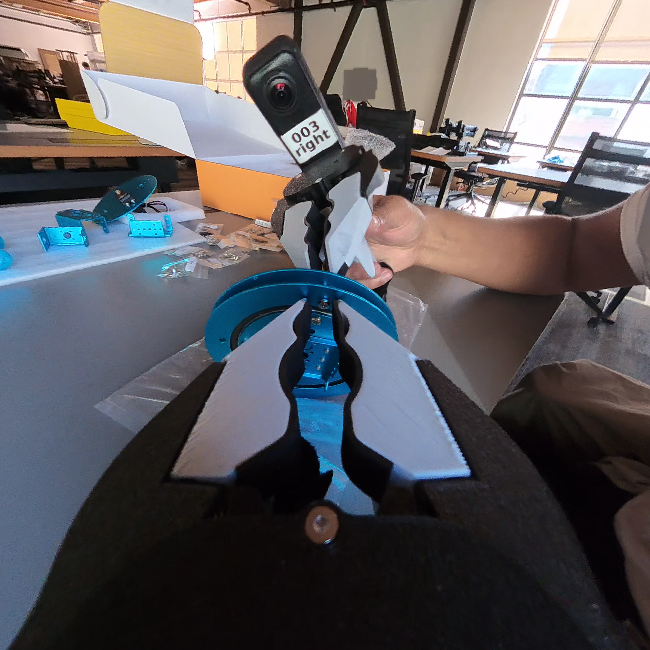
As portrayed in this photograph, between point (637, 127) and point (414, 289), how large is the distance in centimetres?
624.2

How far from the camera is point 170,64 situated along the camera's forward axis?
111.4cm

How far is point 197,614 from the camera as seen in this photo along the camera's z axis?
4.1 cm

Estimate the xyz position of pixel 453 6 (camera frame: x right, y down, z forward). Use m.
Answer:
(2.067, -5.071, 4.896)

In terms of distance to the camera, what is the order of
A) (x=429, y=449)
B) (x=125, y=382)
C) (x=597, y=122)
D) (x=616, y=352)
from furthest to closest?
1. (x=597, y=122)
2. (x=616, y=352)
3. (x=125, y=382)
4. (x=429, y=449)

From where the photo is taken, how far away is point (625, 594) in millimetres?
259

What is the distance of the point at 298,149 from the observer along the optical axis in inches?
10.21

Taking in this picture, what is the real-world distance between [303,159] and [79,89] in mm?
6869

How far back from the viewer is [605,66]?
4.183 metres

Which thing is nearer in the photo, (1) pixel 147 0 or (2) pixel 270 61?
(2) pixel 270 61

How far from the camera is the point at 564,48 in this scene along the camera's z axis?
4.349 meters

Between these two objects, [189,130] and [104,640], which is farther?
[189,130]

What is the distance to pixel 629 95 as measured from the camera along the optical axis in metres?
4.143

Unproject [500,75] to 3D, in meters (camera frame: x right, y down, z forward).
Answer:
(2.760, -3.887, 4.769)

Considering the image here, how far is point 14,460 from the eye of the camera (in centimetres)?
17.8

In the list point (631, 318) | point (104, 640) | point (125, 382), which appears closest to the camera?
point (104, 640)

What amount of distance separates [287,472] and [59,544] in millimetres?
160

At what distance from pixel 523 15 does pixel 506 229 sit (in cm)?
650.3

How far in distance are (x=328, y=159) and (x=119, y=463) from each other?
0.261 metres

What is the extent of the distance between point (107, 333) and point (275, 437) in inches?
11.08

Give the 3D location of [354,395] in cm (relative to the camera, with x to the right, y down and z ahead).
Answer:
(0.8, 2.0, 8.2)

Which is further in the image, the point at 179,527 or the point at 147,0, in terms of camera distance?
the point at 147,0

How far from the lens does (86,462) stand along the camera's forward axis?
0.181m
